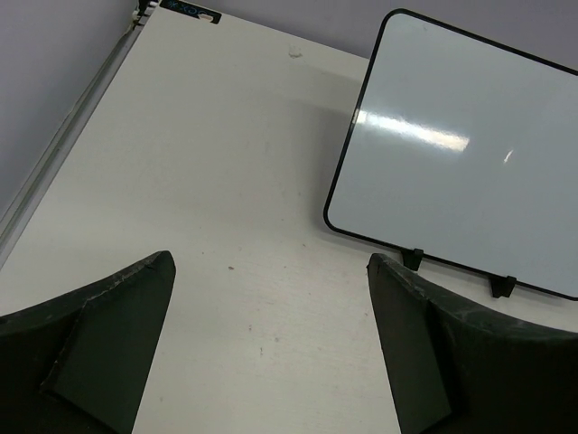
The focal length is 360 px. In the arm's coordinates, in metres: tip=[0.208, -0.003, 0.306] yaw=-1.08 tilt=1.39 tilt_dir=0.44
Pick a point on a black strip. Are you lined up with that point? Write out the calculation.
Black strip: pixel (359, 99)
Spot straight below the gripper: (216, 355)
Error right in the image ≈ 0.147 m
Error up in the image ≈ 0.298 m
Image right, in the arm's axes = (cos(yaw), sin(yaw)) = (cos(-1.08), sin(-1.08)) = (0.471, -0.882)
Image up, in the arm's axes = (-sin(yaw), cos(yaw)) = (0.882, 0.471)
Move = error right * image right + error up * image up = 0.147 * (0.471, -0.882) + 0.298 * (0.882, 0.471) = (0.332, 0.011) m
Target = tip + move = (0.208, -0.003) + (0.332, 0.011) = (0.540, 0.008) m
Distance to move = sqrt(0.332^2 + 0.011^2) = 0.332 m
Lined up (within 0.02 m)? 0.332 >= 0.02, so no
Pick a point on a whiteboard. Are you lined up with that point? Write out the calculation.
Whiteboard: pixel (458, 167)
Spot straight below the gripper: (216, 355)
Error right in the image ≈ 0.295 m
Error up in the image ≈ 0.234 m
Image right, in the arm's axes = (cos(yaw), sin(yaw)) = (cos(-1.08), sin(-1.08)) = (0.471, -0.882)
Image up, in the arm's axes = (-sin(yaw), cos(yaw)) = (0.882, 0.471)
Move = error right * image right + error up * image up = 0.295 * (0.471, -0.882) + 0.234 * (0.882, 0.471) = (0.345, -0.150) m
Target = tip + move = (0.208, -0.003) + (0.345, -0.150) = (0.553, -0.153) m
Distance to move = sqrt(0.345^2 + (-0.150)^2) = 0.376 m
Lined up (within 0.02 m)? 0.376 >= 0.02, so no
